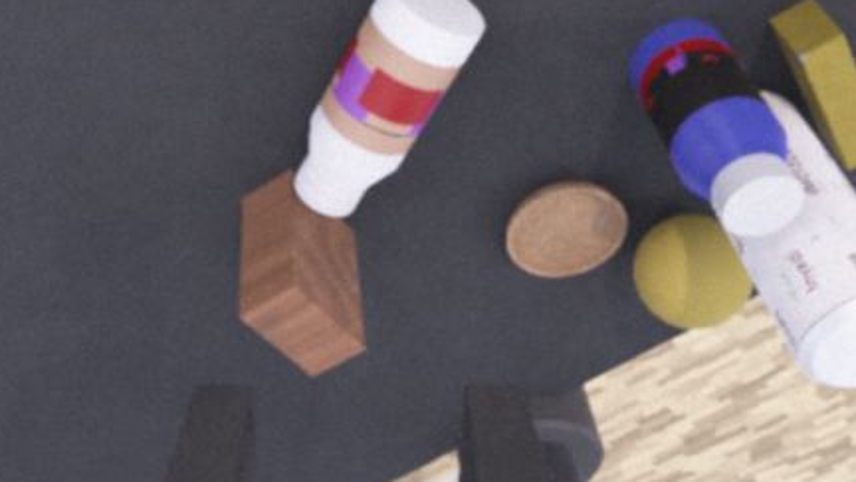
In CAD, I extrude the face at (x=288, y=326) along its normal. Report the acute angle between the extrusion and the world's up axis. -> 0 deg
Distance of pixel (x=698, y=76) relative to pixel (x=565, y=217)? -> 12 cm
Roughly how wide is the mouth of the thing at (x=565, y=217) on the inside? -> 6 cm
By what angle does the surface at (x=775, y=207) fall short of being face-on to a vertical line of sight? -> 0 deg
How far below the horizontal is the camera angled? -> 45 deg
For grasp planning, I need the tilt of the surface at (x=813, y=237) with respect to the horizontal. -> 90 deg
